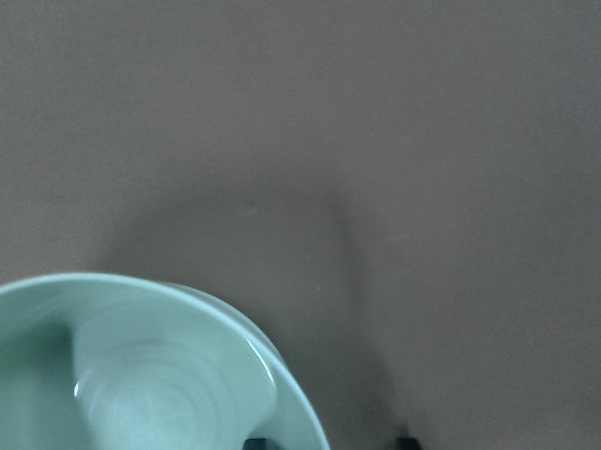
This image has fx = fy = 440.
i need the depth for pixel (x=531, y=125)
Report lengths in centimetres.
14.5 centimeters.
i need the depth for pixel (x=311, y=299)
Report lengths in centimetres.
14.9 centimeters.
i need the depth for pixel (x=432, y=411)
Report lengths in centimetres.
15.2 centimeters.
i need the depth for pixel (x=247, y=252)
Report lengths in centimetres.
14.8 centimeters.
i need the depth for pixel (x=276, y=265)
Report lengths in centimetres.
14.9 centimeters.
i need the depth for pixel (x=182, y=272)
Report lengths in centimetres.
14.9 centimeters.
